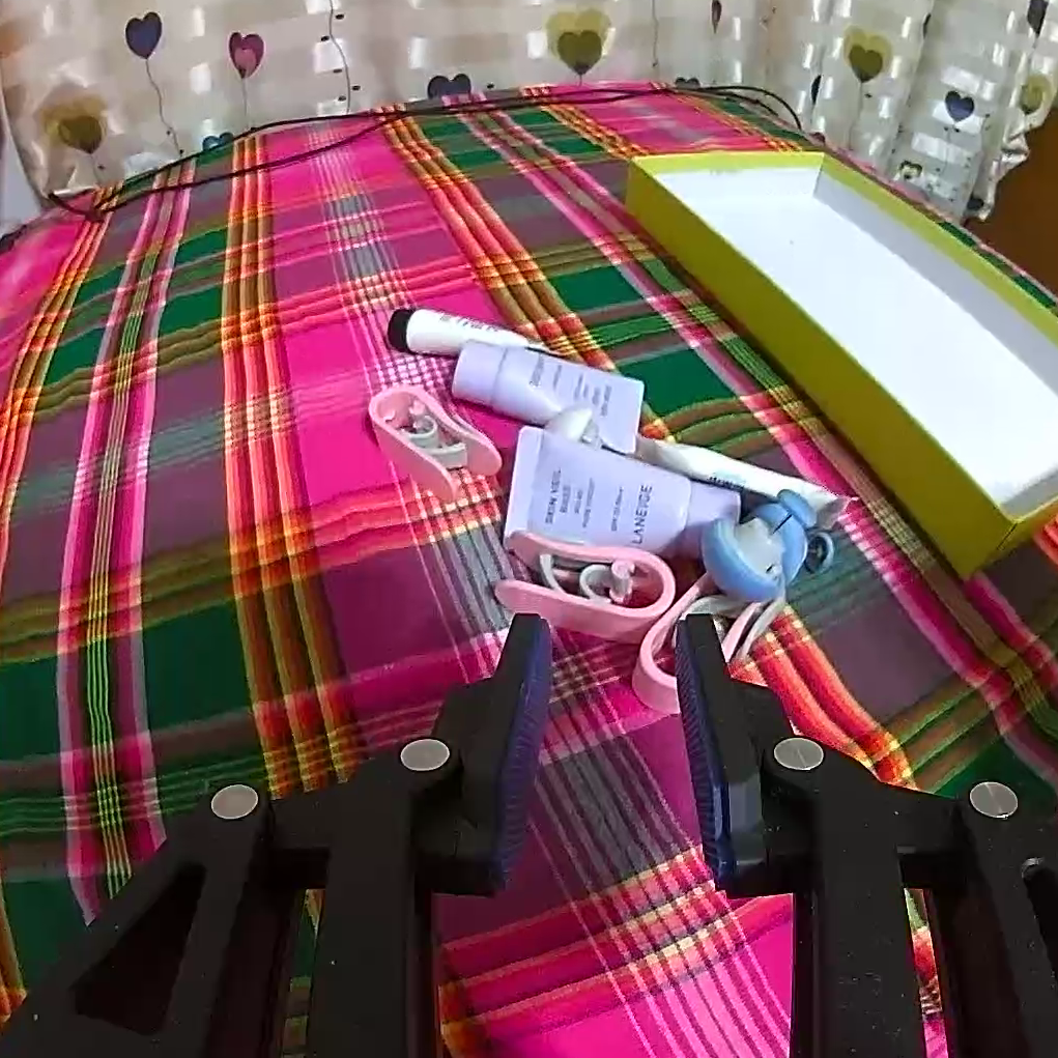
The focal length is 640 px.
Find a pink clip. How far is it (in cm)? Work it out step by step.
Location: (425, 444)
Endpoints: (405, 473), (450, 415)
Size in pixels = √((450 - 405)² + (473 - 415)²) = 73 px
Physical size ≈ 2.5 cm
Depth = focal length × physical size / size in pixels = 640 × 2.5 / 73 = 21.9 cm
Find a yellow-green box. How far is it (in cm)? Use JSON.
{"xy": [972, 402], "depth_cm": 26.6}
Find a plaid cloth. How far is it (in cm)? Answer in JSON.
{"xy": [143, 570], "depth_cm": 17.3}
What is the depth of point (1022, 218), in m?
0.923
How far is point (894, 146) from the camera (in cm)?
82.9
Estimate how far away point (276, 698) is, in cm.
15.4
